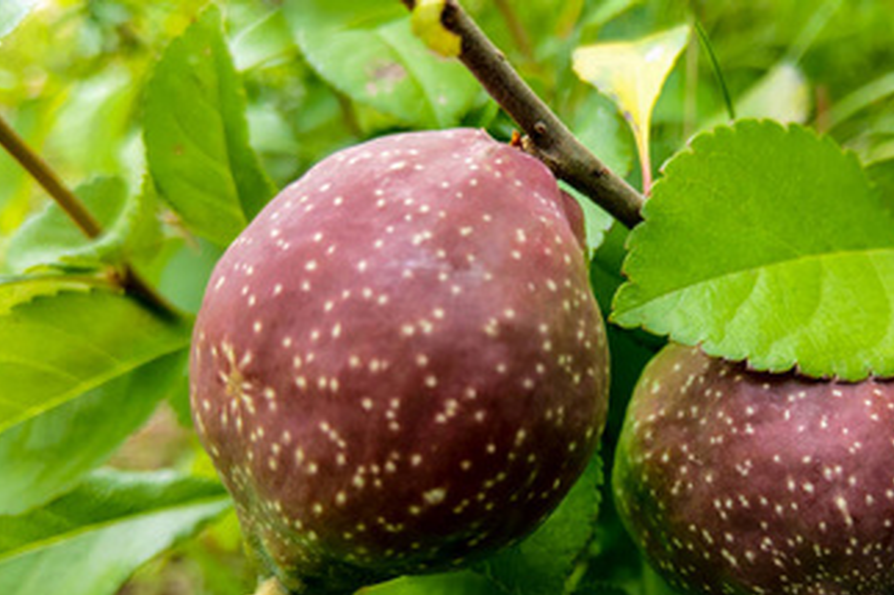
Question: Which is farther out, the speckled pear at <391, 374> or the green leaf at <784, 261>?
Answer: the green leaf

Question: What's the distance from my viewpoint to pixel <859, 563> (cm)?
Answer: approx. 16.4 cm

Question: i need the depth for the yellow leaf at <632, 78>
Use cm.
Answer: approx. 20.3 cm

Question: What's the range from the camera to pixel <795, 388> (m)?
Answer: approx. 0.169 m

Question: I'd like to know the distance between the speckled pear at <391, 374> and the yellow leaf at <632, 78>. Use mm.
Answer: approx. 77 mm

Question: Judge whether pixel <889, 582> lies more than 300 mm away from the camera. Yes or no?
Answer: no

